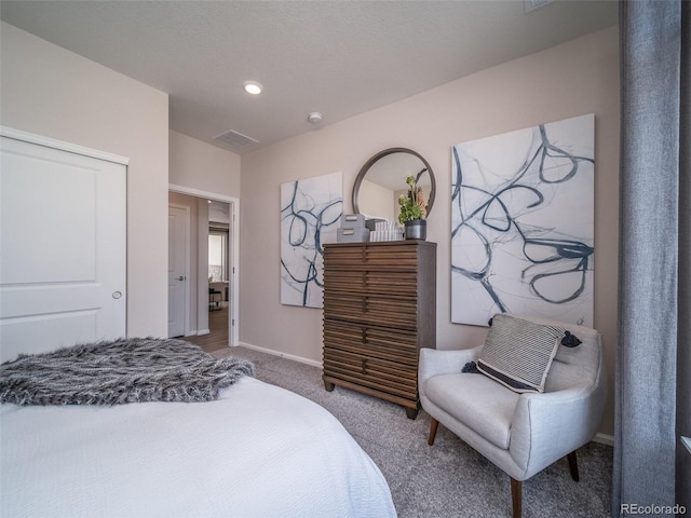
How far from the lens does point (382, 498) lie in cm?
88

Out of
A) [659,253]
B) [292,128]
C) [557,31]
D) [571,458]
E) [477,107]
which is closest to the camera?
[659,253]

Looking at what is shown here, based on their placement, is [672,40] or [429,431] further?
[429,431]

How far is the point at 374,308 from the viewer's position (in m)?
2.34

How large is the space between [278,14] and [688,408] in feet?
9.25

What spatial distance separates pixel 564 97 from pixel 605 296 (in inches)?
54.3

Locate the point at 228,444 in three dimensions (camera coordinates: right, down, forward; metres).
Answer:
(-0.29, 0.46, 0.71)

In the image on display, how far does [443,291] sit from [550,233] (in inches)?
34.2

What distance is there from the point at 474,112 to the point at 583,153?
2.75ft

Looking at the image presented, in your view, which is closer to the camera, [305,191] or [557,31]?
[557,31]

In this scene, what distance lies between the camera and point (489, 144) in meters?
2.24

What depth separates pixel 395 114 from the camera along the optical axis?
273cm

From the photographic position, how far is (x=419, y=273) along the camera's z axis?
2152mm

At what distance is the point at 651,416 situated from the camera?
1.16 m

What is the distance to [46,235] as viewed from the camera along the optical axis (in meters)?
2.01

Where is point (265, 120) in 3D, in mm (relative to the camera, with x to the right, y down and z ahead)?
(-860, -1483, 3068)

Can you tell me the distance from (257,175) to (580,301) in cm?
365

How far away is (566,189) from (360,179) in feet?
5.56

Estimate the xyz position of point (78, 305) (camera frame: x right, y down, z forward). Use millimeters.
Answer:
(-2002, 352, 2150)

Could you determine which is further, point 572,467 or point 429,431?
point 429,431

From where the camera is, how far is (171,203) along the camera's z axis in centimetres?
438

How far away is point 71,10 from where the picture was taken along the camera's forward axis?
1774 millimetres

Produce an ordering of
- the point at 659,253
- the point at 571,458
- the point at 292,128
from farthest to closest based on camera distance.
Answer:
the point at 292,128, the point at 571,458, the point at 659,253
